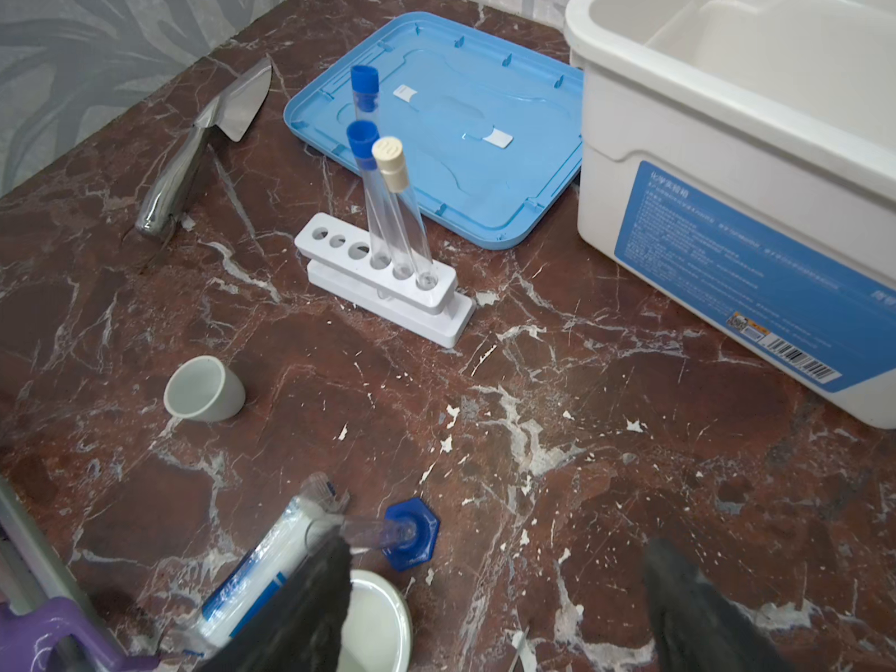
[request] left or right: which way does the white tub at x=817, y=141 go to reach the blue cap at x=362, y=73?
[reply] left
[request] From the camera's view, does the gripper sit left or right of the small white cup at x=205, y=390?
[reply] right
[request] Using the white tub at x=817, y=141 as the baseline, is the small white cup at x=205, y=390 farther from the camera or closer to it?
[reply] farther
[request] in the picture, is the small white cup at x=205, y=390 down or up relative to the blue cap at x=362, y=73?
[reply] down
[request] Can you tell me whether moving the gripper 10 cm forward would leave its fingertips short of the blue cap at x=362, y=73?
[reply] yes
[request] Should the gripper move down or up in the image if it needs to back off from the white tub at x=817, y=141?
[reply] down
